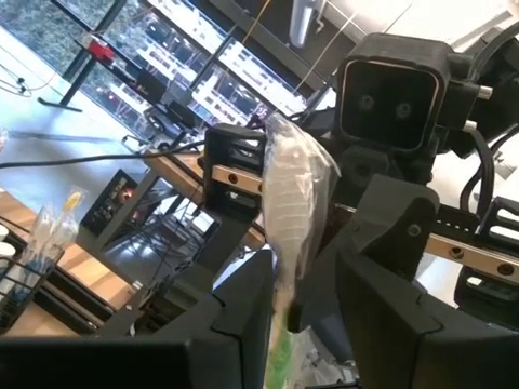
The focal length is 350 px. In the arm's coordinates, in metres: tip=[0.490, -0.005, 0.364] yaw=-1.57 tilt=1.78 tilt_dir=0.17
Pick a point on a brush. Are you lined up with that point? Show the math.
Brush: pixel (288, 205)
Going straight down, the gripper lands at: (308, 258)
Gap right in the picture ≈ -0.016 m
Gap up in the picture ≈ -0.009 m (as if seen from straight overhead; perspective puts the point's pixel above the landing spot)
Picture right, in the arm's axes = (cos(yaw), sin(yaw)) = (cos(-1.57), sin(-1.57)) = (0.001, -1.000)
Picture up, in the arm's axes = (-sin(yaw), cos(yaw)) = (1.000, 0.001)
Move = gap right × picture right + gap up × picture up = -0.016 × (0.001, -1.000) + (-0.009) × (1.000, 0.001) = (-0.009, 0.016) m
New position = tip + move = (0.490, -0.005) + (-0.009, 0.016) = (0.481, 0.011) m
Length of the move = √((-0.009)² + 0.016²) = 0.018 m
Lined up (within 0.02 m)? 0.018 < 0.02, so yes
